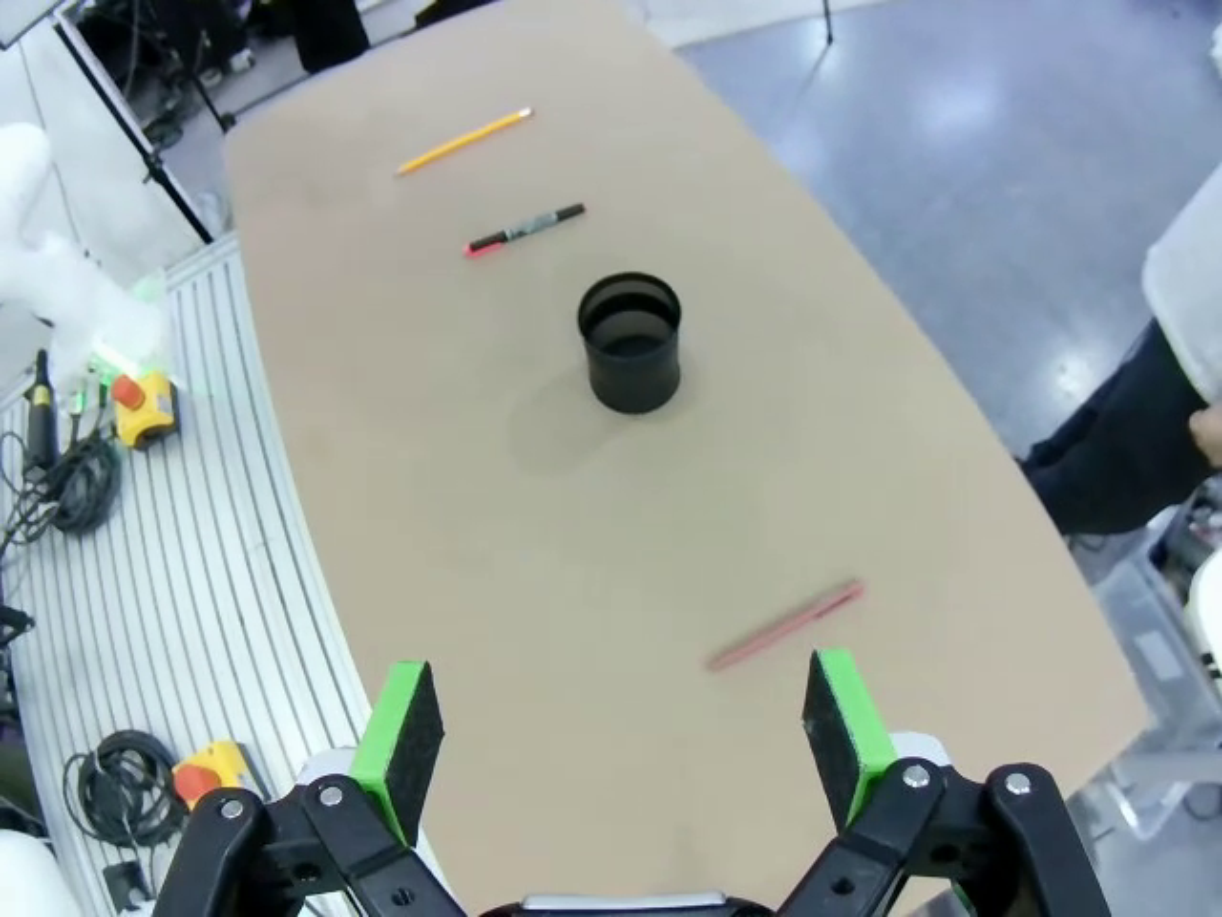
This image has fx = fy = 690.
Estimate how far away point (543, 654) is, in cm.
54.3
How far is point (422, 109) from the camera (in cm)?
78.5
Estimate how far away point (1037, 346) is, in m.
1.63
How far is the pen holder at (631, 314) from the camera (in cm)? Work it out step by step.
Real span ~ 11.9 cm
Opposite edges: (629, 274), (629, 413)
Span in pixels = 413 - 274 = 139 px
Distance = focal length * real span / span in pixels = 690 * 11.9 / 139 = 59.1 cm
